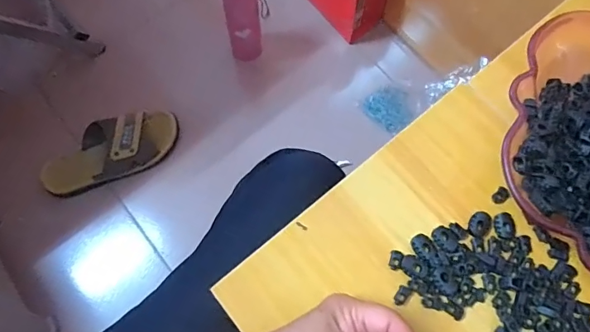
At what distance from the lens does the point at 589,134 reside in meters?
0.372

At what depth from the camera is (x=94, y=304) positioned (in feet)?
2.735

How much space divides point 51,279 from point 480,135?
0.760m

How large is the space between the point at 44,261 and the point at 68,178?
15.5 centimetres

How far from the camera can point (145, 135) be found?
2.855 feet

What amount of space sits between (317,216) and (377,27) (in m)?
0.741

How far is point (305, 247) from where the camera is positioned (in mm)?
369

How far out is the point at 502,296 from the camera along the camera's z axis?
357mm

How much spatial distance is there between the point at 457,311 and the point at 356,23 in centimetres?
72.8

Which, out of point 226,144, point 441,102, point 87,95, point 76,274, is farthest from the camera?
point 87,95

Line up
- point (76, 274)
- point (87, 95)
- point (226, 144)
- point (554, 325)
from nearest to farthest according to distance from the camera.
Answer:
point (554, 325), point (76, 274), point (226, 144), point (87, 95)

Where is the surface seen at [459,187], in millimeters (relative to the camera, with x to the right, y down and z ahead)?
(145, 19, 388)

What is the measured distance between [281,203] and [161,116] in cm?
48.0

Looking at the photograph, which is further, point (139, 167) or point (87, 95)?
point (87, 95)

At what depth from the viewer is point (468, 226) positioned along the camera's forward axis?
0.373m

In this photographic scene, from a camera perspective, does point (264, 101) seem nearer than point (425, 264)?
No

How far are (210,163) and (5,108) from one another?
1.442ft

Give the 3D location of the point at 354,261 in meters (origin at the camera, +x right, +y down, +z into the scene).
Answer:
(0.049, 0.077, 0.368)

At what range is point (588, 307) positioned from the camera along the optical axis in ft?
1.164

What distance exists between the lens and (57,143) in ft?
3.483

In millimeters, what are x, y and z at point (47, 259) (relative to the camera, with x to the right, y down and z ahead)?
(-446, 167, 843)

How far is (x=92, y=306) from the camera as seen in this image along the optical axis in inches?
32.73
